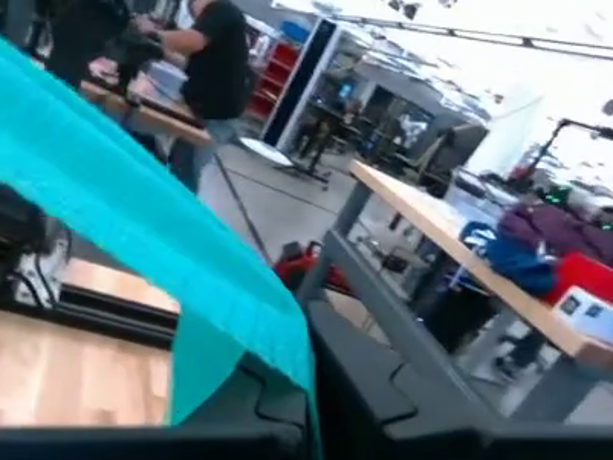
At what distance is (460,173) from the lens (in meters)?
1.837

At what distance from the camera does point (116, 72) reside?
7.219 feet

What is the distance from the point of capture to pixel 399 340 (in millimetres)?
1579

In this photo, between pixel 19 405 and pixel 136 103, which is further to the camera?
pixel 136 103

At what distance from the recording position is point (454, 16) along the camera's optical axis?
4.828 m

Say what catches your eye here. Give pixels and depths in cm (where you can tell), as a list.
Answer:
- person (214,57): 241.4 cm
- strip (54,155)

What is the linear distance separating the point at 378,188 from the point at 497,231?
0.645 m

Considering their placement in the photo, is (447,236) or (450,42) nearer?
(447,236)

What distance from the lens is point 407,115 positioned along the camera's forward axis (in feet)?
16.877

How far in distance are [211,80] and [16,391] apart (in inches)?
85.34

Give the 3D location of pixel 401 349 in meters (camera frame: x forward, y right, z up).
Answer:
(1.557, 0.289, -0.371)

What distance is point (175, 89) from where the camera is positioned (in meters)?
2.474

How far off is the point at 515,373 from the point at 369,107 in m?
2.929

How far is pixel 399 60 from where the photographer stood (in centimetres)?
511.4

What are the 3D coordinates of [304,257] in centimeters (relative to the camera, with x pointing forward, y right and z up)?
(278.9, -1.7, -15.6)

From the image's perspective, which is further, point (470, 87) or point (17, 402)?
point (470, 87)

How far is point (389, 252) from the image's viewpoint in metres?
2.002

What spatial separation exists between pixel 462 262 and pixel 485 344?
2.579m
